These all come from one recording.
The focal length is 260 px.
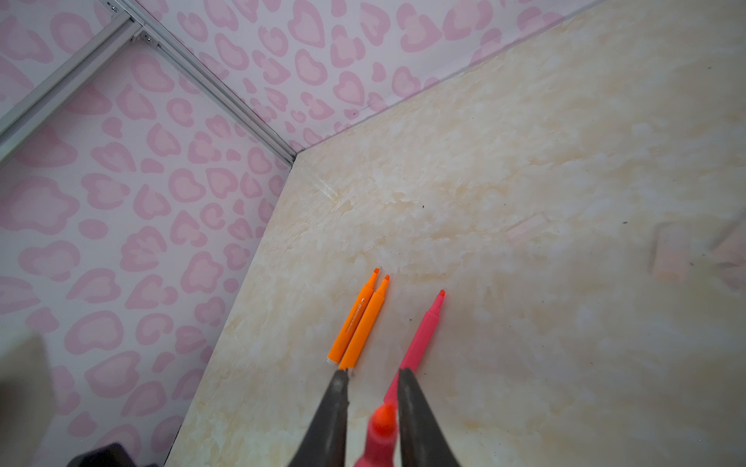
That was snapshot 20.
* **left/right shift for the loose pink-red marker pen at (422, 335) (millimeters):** 55 to the right
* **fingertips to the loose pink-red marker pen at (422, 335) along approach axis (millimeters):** 132
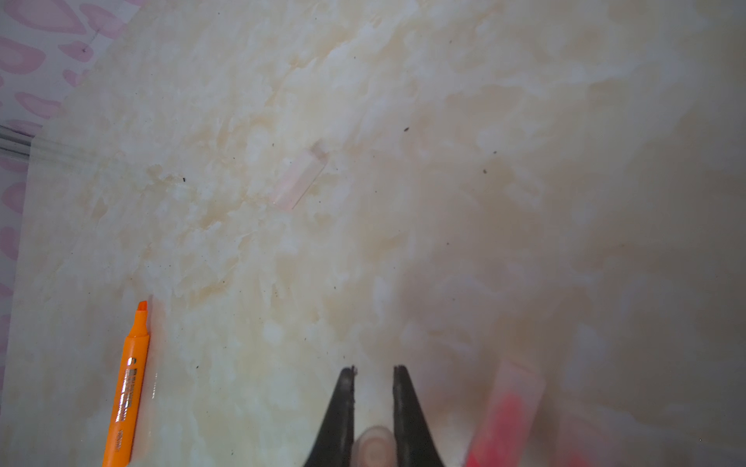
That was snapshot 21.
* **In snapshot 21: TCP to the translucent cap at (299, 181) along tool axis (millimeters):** 102
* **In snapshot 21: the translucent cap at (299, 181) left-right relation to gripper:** left
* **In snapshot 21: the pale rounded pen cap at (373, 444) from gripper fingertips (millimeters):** 54
